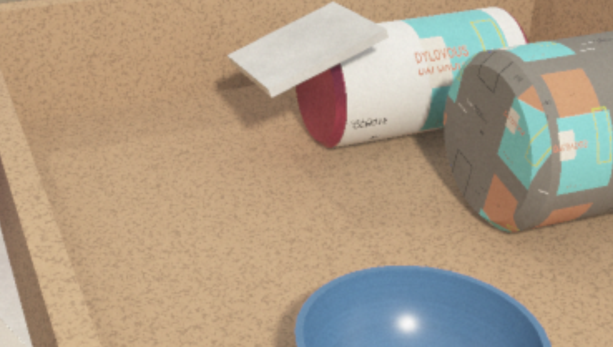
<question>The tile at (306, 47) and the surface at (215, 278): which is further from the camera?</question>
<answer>the tile at (306, 47)</answer>
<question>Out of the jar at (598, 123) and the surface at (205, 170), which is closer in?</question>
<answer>the jar at (598, 123)</answer>
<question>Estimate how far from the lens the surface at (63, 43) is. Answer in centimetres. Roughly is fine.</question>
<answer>59 cm</answer>
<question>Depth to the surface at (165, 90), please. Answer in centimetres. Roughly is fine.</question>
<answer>64 cm</answer>
